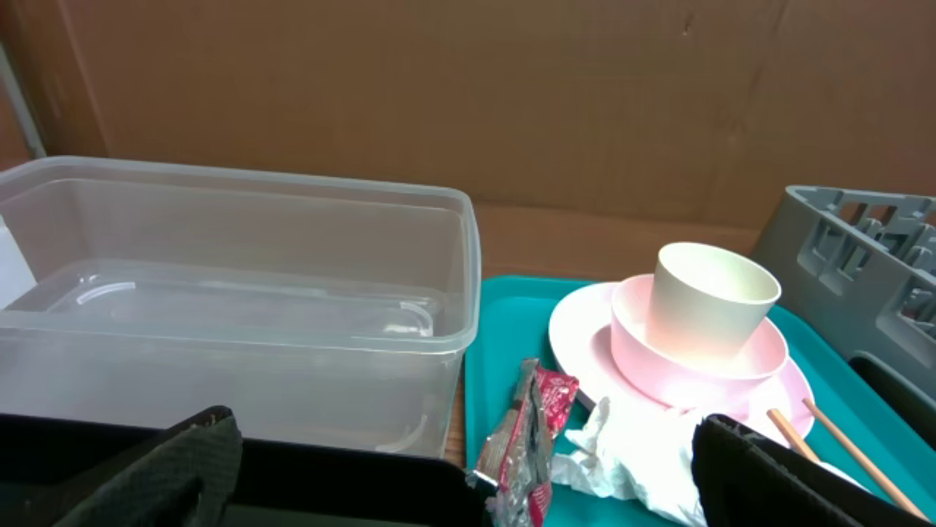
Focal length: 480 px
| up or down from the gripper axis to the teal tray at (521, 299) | down |
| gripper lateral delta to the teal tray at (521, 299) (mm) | 46 to the right |
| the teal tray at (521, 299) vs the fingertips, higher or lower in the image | higher |
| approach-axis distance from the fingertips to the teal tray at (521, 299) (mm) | 301 |
